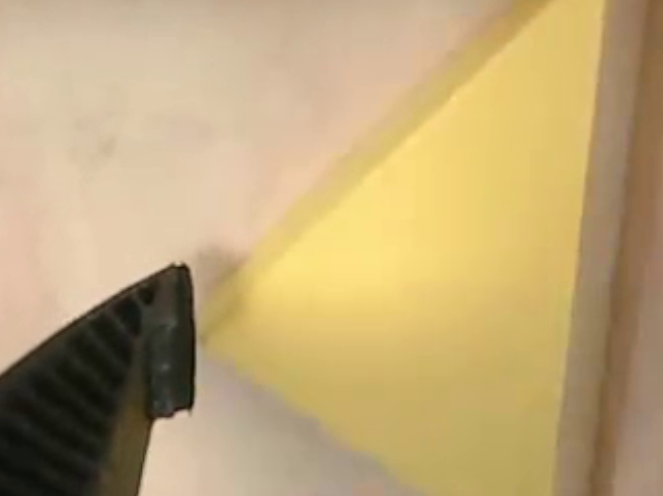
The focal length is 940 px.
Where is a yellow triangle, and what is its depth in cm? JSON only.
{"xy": [461, 275], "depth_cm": 13.8}
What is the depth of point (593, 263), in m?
0.15
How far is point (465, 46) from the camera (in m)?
0.13
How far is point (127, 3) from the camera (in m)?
0.13
